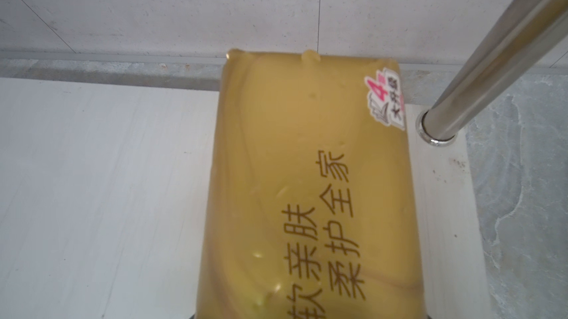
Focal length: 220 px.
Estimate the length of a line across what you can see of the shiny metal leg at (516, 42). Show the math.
Real size ≈ 2.5 cm
Endpoints: (497, 21), (535, 63)
Apparent size = √((535 − 497)² + (63 − 21)²) = 57 px
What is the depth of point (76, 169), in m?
0.166
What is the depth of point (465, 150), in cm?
16.7
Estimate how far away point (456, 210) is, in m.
0.154
